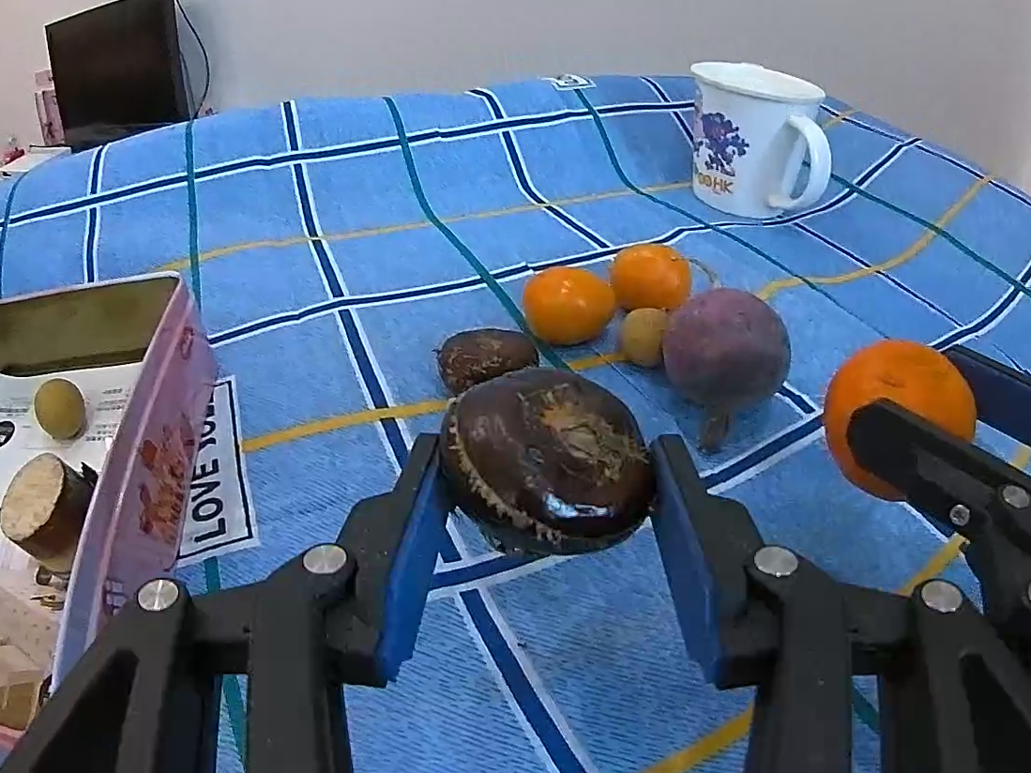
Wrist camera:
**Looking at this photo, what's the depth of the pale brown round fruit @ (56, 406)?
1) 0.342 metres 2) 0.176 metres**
2

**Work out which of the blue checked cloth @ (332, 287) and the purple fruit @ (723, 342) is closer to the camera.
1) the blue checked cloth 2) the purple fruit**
2

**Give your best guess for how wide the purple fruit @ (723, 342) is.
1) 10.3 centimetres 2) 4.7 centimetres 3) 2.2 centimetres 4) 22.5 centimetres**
2

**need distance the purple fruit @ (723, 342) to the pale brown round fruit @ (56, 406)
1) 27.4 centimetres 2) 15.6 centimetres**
1

